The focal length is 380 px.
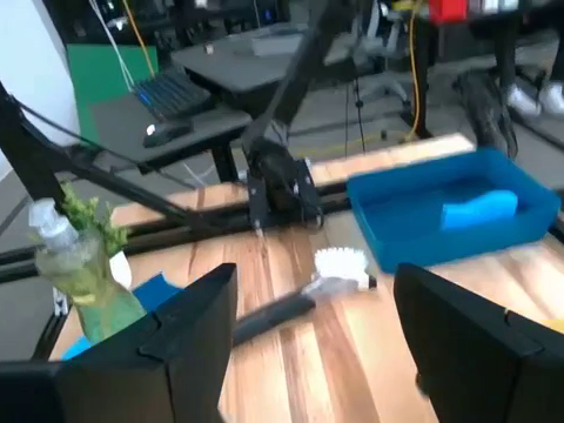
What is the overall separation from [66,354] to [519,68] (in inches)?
139.81

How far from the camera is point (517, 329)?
0.066 m

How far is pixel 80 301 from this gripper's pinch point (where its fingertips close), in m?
0.357

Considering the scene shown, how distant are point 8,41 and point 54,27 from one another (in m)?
0.547

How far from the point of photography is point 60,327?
561 mm

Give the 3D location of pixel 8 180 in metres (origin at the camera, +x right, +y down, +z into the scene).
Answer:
(-2.202, -0.251, 3.061)

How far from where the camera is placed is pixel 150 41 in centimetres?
326.9

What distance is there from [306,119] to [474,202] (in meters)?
2.957

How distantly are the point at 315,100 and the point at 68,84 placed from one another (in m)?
2.226

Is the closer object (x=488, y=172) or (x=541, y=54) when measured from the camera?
(x=488, y=172)

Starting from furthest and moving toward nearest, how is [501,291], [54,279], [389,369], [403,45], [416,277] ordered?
[403,45] > [501,291] > [389,369] > [54,279] > [416,277]

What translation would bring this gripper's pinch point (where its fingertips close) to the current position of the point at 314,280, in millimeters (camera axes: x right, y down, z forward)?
(32, 73, 398)

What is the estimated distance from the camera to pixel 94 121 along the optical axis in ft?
3.758

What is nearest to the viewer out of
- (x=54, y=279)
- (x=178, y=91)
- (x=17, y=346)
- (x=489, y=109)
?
(x=54, y=279)

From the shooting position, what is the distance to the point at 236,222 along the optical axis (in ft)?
2.211

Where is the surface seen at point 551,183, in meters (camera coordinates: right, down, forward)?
(1.443, -0.148, 2.002)

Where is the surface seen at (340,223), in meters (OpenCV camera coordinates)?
(0.100, 0.021, 0.649)

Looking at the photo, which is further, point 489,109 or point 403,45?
point 403,45

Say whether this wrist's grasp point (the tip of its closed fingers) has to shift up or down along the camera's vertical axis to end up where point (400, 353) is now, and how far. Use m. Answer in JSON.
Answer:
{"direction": "down", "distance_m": 0.144}

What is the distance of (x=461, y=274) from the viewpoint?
1.675 ft

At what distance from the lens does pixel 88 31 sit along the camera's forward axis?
3.212m

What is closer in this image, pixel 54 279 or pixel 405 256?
pixel 54 279

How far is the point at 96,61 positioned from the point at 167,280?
305.9cm

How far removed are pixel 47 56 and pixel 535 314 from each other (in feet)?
12.204

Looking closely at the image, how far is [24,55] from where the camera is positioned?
2862 mm

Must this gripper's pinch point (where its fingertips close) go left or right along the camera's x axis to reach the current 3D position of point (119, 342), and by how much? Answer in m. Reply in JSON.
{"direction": "left", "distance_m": 0.038}

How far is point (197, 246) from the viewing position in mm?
665
